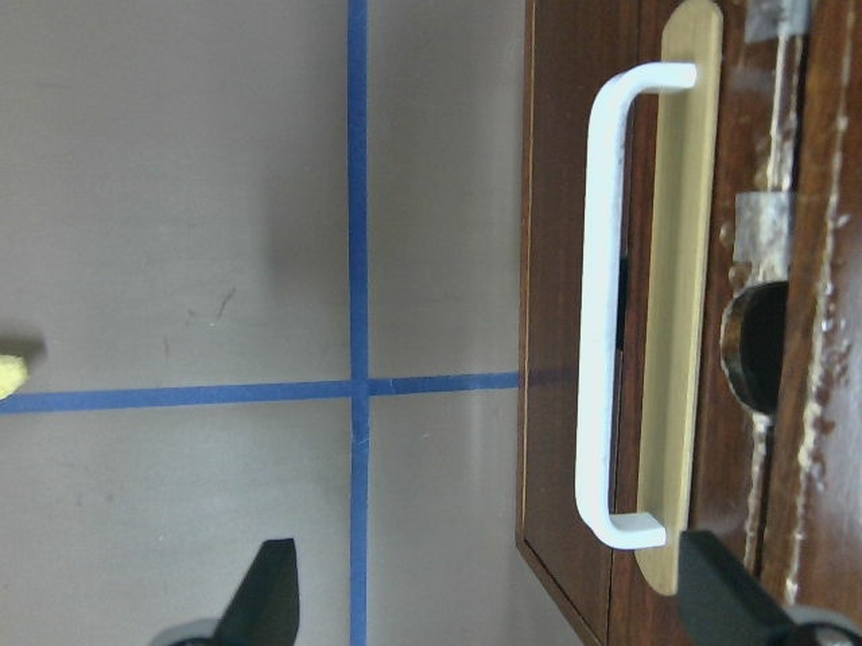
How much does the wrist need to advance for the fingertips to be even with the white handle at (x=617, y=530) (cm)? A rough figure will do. Roughly 6 cm
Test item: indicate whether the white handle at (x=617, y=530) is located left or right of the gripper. Right
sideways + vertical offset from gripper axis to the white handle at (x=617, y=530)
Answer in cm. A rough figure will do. Right by 5 cm; down by 2 cm
